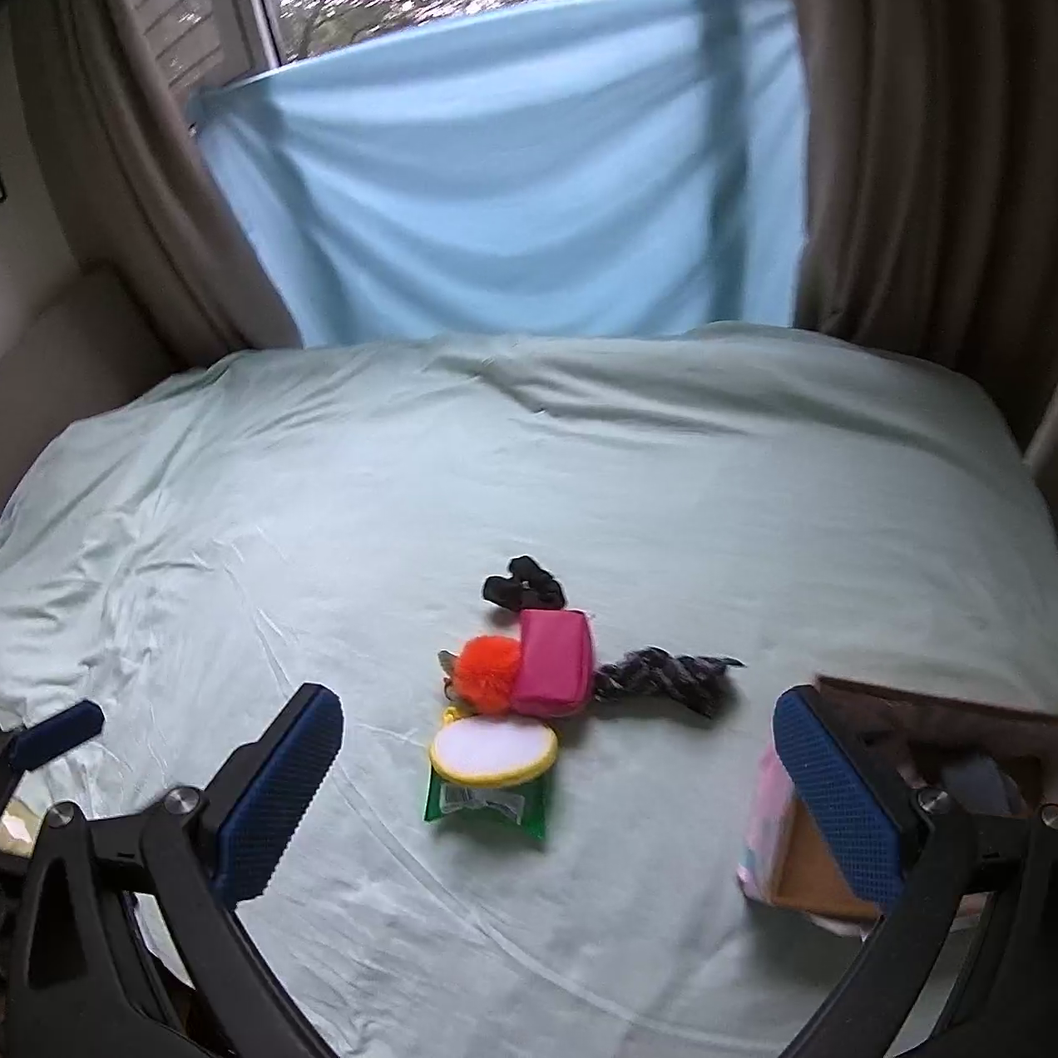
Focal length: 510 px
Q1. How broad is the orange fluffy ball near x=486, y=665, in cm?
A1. 5.5

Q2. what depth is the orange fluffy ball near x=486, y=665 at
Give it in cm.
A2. 43.6

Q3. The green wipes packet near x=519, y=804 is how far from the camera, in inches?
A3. 15.2

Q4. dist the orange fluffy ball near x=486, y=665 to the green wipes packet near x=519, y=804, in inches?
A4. 4.9

